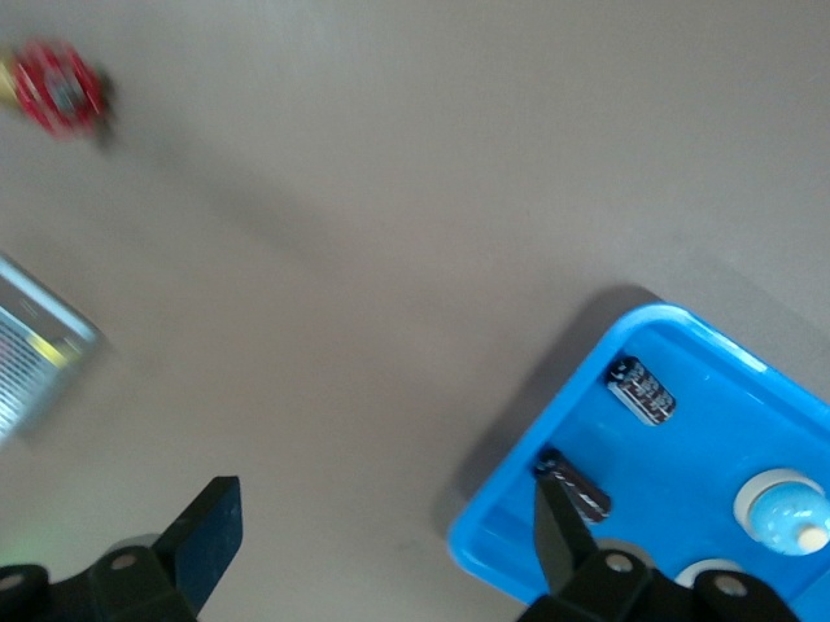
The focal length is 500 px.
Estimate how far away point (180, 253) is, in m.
0.365
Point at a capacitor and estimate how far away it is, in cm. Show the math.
Position in the image: (641, 389)
Opposite edges: (625, 406), (654, 377)
Span in the image = sqrt((654 - 625)^2 + (406 - 377)^2) = 41 px
Actual span ≈ 2.8 cm
Depth = focal length * actual span / span in the image = 500 * 2.8 / 41 = 34.1 cm
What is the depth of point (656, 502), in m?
0.414
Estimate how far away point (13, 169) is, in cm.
35.1
